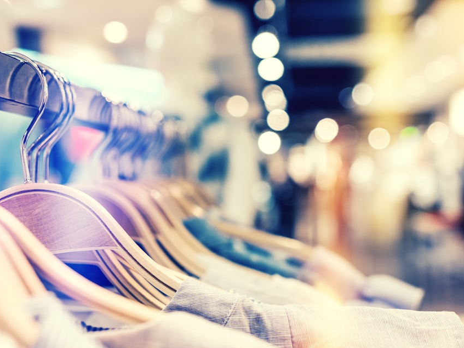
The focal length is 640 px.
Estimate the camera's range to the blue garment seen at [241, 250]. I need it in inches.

Roughly 28.7 in

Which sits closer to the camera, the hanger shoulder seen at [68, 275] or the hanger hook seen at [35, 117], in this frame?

The hanger shoulder

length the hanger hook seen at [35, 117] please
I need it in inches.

Roughly 4.1 in

